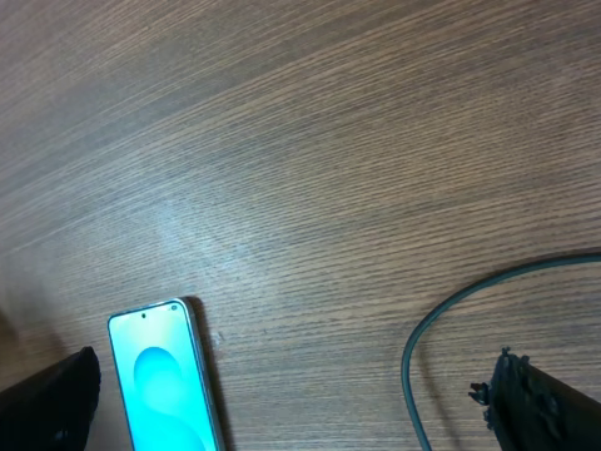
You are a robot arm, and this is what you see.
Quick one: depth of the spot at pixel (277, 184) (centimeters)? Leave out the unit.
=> 23.3
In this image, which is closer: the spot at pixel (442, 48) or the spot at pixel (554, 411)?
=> spot at pixel (554, 411)
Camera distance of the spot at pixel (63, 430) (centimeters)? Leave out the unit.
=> 8.1
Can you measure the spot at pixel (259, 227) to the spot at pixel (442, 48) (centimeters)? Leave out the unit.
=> 13.4
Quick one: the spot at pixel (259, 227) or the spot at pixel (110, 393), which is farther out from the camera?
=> spot at pixel (110, 393)
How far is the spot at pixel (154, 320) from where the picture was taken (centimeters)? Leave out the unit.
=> 25.9
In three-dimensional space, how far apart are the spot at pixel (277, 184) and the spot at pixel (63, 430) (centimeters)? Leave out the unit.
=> 16.9
